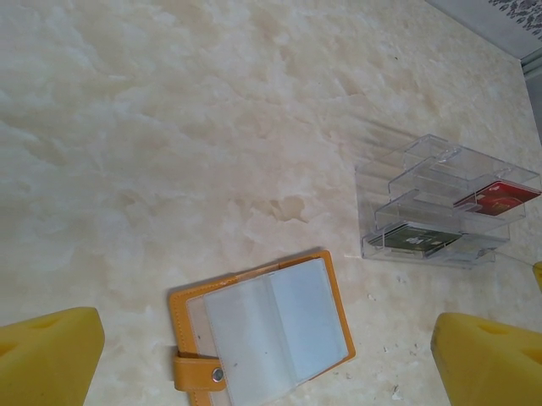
what depth is the spot at pixel (200, 70) at
Options: 32.0 cm | 8.8 cm | 16.7 cm
Answer: 32.0 cm
Checking: how far is the card holder at pixel (262, 334) from my camera right now?
Options: 27.1 cm | 45.7 cm | 77.2 cm
Answer: 27.1 cm
How much farther away does the spot at pixel (512, 289) sit than the spot at pixel (207, 355)?
Options: 40.3 cm | 22.5 cm | 72.2 cm
Answer: 22.5 cm
What is the depth value of the spot at pixel (71, 151)?
Options: 24.7 cm | 15.3 cm
Answer: 24.7 cm
How far does the spot at pixel (257, 392) lie from the point of view of this shot?
Options: 25.7 cm | 13.8 cm
Answer: 25.7 cm
